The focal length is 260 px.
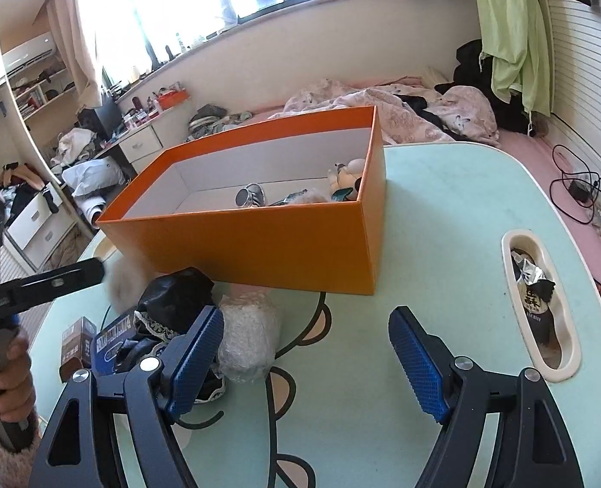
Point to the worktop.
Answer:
(455, 220)

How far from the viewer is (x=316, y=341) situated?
0.440ft

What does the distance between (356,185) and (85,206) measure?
1.846 meters

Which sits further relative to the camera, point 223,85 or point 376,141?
point 223,85

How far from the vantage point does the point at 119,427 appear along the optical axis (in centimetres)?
11.4

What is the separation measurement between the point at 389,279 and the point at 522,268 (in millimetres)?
92

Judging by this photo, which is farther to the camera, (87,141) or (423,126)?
(87,141)

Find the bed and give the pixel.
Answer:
[563, 155]

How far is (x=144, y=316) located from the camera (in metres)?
0.132

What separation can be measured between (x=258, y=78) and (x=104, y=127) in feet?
4.139

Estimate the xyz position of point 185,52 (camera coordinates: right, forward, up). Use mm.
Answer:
(-711, 1191, 1175)

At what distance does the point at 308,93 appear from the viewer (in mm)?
1063

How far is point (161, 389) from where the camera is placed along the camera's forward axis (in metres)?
0.063

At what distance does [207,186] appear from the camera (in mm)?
292

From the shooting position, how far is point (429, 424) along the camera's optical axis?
85mm

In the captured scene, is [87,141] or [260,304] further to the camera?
[87,141]

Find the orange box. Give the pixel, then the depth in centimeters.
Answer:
[262, 245], 13.6 centimeters

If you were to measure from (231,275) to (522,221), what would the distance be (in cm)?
21.2

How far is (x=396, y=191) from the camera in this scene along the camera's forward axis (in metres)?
0.204

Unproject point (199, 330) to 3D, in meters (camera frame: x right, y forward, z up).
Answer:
(-0.038, 0.091, -0.033)
